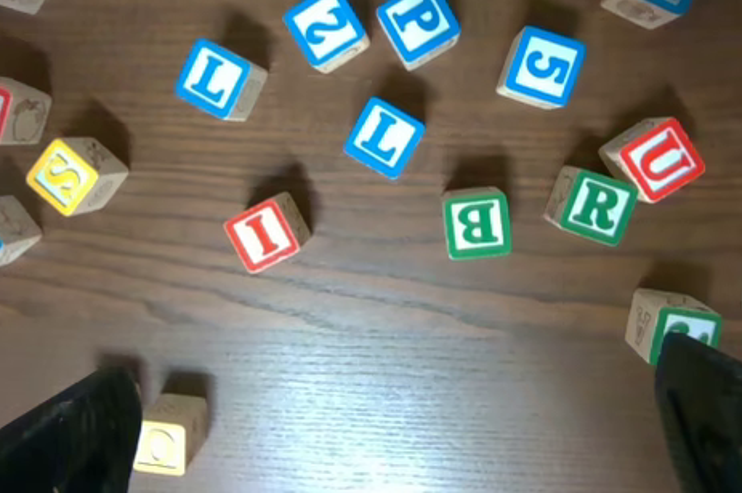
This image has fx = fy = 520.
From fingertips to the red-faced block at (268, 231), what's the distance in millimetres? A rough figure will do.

The red-faced block at (268, 231) sits 175 millimeters from the gripper's fingertips.

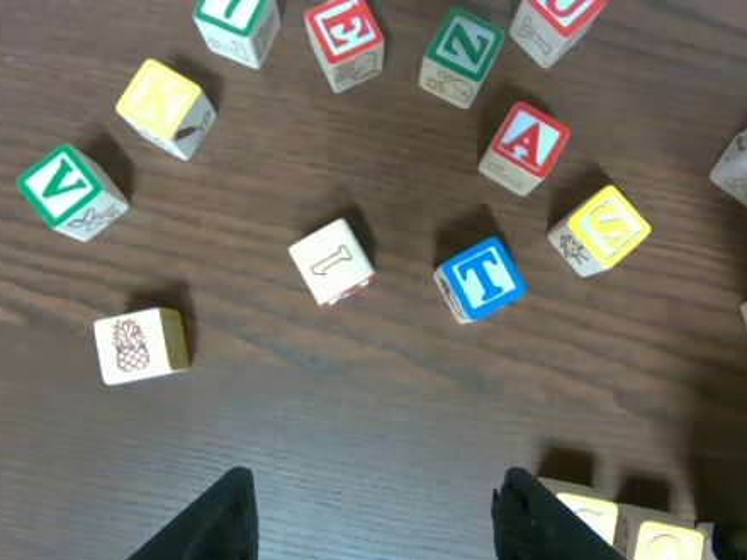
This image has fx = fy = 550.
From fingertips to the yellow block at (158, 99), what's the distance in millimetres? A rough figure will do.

The yellow block at (158, 99) sits 229 millimeters from the gripper's fingertips.

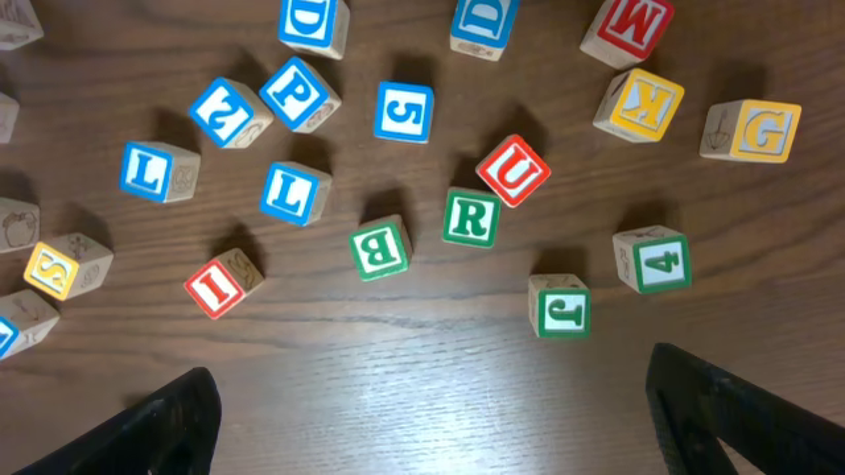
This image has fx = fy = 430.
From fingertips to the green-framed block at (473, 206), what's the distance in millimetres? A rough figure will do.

The green-framed block at (473, 206) sits 159 millimeters from the gripper's fingertips.

